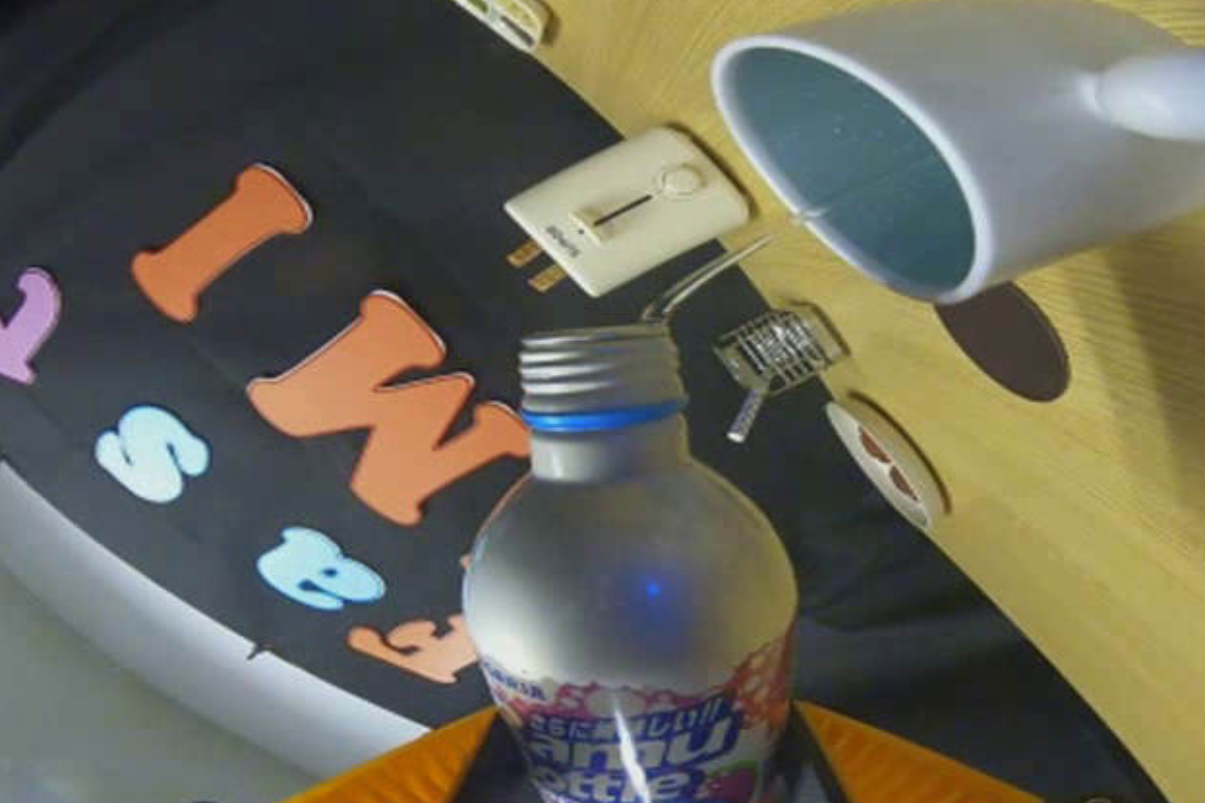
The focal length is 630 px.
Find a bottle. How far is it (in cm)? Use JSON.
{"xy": [631, 622], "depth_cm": 10.3}
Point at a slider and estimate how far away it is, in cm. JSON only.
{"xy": [625, 206], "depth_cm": 41.5}
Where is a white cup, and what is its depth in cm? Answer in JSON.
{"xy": [1022, 130], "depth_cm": 6.8}
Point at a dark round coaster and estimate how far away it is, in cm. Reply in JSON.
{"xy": [1006, 343], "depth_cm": 26.8}
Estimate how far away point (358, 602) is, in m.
1.150
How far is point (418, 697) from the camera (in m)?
1.396
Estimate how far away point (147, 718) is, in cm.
152.6
